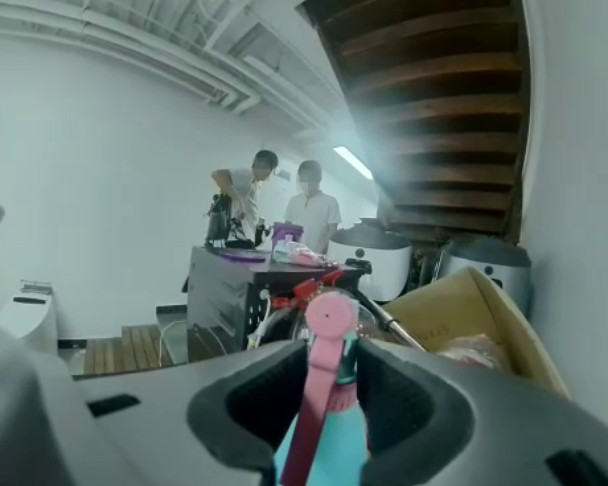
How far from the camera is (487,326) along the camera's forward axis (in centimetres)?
37.0

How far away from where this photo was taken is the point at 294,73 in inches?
57.97

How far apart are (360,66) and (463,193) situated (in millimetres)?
1325

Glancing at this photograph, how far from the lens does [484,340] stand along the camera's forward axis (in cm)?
35.5

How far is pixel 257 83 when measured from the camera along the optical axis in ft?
5.158

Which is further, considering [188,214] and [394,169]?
[188,214]

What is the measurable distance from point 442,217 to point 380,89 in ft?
4.208

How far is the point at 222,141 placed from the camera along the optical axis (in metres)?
1.974

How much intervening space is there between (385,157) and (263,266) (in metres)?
1.507

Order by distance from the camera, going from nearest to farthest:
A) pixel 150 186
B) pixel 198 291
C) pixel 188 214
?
pixel 198 291, pixel 150 186, pixel 188 214

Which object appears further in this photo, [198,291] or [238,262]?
[198,291]

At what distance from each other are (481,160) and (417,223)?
868 millimetres

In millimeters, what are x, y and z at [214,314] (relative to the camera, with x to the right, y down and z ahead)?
(-291, 229, 607)

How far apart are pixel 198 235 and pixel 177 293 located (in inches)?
24.95

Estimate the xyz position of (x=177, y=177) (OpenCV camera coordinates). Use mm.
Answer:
(-1238, -627, 1769)

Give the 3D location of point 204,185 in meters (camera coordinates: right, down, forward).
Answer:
(-1.033, -0.584, 1.944)

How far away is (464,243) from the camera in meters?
0.824

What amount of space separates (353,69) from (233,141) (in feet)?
4.761

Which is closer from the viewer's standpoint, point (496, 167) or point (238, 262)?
point (238, 262)

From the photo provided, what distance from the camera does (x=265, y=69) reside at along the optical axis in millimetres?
1330

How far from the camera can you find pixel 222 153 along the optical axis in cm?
200.5

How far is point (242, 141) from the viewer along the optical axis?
2.114 metres

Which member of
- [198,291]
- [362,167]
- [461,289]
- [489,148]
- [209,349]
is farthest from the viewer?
[362,167]
